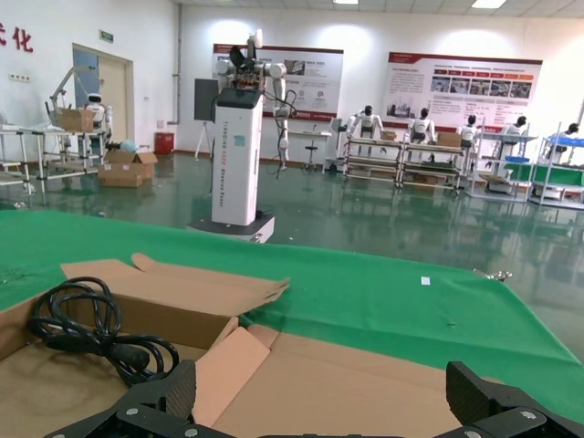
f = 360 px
pixel (31, 373) further from lens than pixel (516, 102)
=> no
Does pixel (86, 61) appear deeper in the image than pixel (195, 86)?
=> no
From the camera, how far is pixel (526, 36)?
=> About 5.71 m.
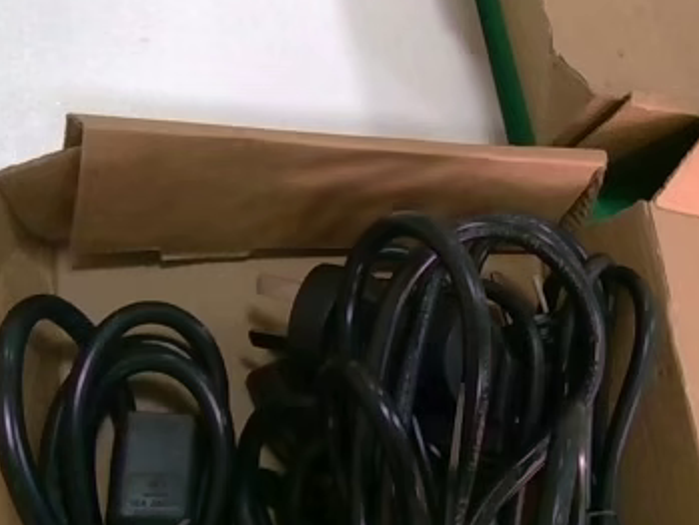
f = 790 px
pixel (291, 211) further from lens than pixel (661, 139)
=> no
Does pixel (397, 365) appear deeper in the image than pixel (49, 37)?
=> no
From the camera, how far is pixel (121, 85)?
=> About 0.28 m.
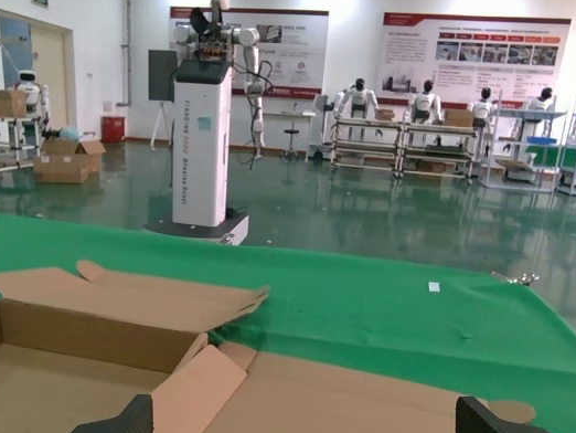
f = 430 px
pixel (523, 303) further from lens than pixel (450, 208)
=> no
Does pixel (237, 41) appear deeper in the image than pixel (434, 51)?
=> no
From the camera, how far is pixel (27, 209)?
=> About 3.61 m.
